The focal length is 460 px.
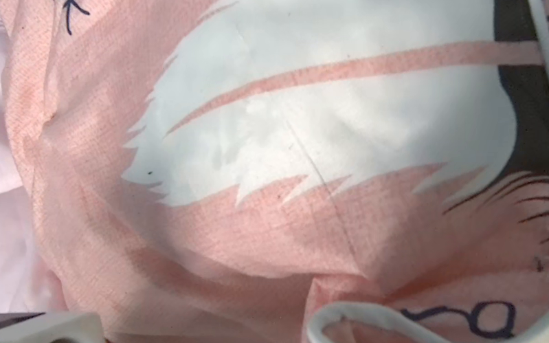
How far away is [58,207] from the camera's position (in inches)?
11.18

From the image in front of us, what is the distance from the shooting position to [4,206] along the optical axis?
389 mm

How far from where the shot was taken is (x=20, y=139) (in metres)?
0.304

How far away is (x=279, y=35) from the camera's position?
0.133 meters

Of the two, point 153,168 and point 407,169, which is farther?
point 153,168

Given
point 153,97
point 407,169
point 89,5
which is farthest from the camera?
point 89,5

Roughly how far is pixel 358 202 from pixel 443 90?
3.7cm

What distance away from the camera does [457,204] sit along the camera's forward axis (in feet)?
0.405

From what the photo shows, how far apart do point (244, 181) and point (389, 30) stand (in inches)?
2.58

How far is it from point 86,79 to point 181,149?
0.261ft

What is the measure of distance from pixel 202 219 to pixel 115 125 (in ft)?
0.203

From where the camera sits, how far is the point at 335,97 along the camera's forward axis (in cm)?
12.6

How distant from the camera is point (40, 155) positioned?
0.920 feet

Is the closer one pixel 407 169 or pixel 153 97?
pixel 407 169

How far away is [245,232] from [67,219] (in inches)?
6.09

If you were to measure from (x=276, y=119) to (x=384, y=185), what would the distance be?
37 millimetres

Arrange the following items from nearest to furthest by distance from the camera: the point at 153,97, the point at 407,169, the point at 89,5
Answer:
1. the point at 407,169
2. the point at 153,97
3. the point at 89,5

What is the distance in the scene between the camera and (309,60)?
12.8 centimetres

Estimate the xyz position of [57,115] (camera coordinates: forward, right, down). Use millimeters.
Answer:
(250, -105, -26)

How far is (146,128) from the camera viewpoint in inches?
7.46

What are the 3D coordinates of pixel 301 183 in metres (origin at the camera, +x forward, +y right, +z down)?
(0.139, 0.009, 0.003)

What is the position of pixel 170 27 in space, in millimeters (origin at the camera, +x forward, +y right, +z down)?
(171, -35, -47)

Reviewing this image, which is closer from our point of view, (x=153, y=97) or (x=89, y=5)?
(x=153, y=97)
